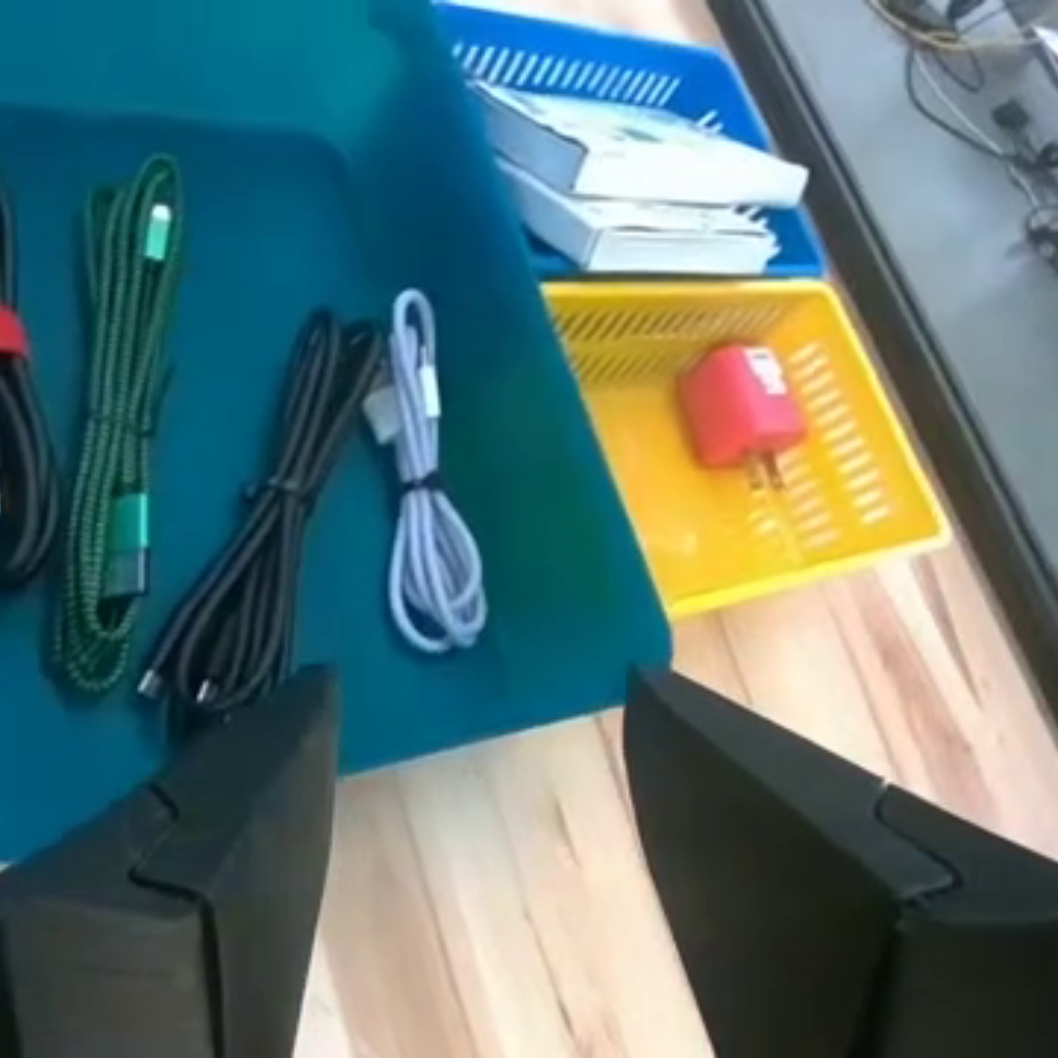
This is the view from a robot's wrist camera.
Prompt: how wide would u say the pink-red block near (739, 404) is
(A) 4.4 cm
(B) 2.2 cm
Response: (A)

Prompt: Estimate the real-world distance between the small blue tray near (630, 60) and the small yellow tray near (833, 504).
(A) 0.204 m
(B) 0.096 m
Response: (A)

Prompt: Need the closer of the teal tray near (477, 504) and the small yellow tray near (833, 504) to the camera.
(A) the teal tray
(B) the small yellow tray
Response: (A)

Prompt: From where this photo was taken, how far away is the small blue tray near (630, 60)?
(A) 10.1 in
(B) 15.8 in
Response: (B)

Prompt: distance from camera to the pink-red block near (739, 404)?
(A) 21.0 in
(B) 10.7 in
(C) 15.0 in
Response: (C)

